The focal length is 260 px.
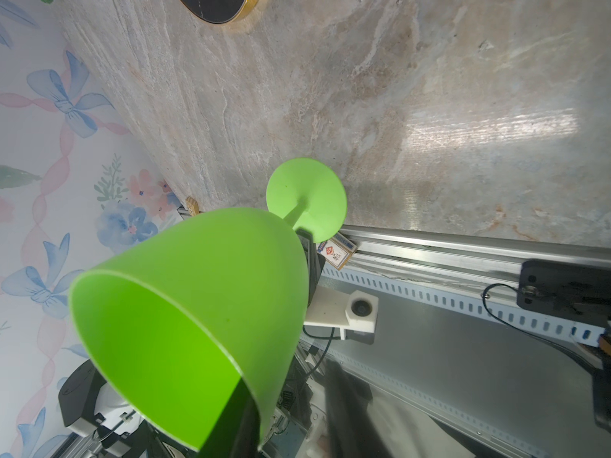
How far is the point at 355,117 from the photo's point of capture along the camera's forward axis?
0.292 metres

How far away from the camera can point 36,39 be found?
0.525 metres

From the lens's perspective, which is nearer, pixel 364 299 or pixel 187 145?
pixel 364 299

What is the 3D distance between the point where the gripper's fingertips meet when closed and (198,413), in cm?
5.6

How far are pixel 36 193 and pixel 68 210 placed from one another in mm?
64

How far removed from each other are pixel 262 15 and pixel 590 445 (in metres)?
0.722

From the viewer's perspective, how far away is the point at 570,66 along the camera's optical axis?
18.7 cm

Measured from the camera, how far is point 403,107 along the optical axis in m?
0.260

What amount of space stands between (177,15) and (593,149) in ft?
1.509

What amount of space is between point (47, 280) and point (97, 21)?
1.726 ft

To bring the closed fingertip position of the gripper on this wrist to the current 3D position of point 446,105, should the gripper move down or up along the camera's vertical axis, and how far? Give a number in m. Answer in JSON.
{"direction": "up", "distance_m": 0.155}

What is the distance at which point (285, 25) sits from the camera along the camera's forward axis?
0.883 feet

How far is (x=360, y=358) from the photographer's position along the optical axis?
705mm

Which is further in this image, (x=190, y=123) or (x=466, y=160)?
(x=190, y=123)

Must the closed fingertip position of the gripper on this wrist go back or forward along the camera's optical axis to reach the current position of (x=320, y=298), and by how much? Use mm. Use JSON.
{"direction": "forward", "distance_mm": 212}

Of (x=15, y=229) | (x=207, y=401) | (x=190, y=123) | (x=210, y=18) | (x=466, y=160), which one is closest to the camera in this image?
(x=207, y=401)

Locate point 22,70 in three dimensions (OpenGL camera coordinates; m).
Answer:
(-0.599, 0.316, -0.512)

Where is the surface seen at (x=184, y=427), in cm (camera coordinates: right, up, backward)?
(-5.3, -8.1, -10.9)

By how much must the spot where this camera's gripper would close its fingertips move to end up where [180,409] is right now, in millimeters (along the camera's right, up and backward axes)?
(-51, -26, -20)

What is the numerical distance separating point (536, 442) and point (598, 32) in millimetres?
621

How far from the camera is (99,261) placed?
64.0 centimetres

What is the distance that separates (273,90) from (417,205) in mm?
227

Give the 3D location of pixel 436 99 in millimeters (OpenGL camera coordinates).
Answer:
(119, 111, -240)

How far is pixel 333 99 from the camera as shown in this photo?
0.292 metres

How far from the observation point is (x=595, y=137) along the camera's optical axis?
203mm

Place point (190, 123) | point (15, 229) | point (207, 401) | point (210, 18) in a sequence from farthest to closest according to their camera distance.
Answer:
point (15, 229), point (190, 123), point (210, 18), point (207, 401)

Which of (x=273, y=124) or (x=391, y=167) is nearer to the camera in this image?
(x=391, y=167)
